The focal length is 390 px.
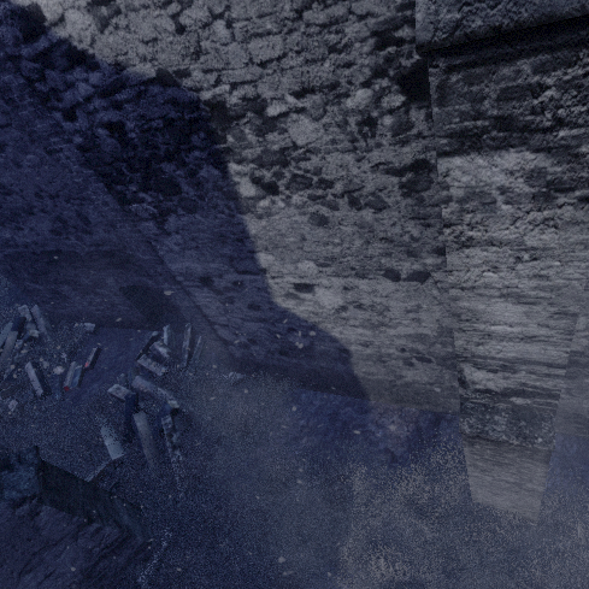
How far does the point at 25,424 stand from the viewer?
25.2 feet

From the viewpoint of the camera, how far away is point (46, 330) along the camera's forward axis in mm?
9738

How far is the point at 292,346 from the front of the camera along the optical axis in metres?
5.37

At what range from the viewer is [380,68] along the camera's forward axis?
2301 millimetres

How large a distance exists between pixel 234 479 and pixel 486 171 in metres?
5.27

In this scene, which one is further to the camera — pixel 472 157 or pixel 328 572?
pixel 328 572

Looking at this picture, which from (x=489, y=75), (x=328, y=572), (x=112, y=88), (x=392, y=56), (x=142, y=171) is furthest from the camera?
(x=328, y=572)

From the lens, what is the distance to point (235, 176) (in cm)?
345

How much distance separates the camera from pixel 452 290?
6.77ft

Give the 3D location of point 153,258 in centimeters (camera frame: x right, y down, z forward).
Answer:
(-176, -47, 503)

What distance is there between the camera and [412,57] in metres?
2.18

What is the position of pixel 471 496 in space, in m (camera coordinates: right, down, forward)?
(1.83, 2.07, 3.90)

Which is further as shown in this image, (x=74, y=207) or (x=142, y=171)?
(x=74, y=207)

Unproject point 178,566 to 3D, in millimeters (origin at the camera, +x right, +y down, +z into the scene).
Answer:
(-1355, 3231, 4837)

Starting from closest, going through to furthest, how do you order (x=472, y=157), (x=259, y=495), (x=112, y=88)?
(x=472, y=157) < (x=112, y=88) < (x=259, y=495)

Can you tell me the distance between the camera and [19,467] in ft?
13.4

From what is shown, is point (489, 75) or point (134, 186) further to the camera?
point (134, 186)

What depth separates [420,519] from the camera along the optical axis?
13.6 feet

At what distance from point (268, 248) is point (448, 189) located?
254 centimetres

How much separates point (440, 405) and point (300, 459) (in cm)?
202

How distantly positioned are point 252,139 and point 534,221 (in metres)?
2.22

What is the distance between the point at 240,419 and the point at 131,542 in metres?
1.94

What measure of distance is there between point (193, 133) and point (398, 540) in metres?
4.58
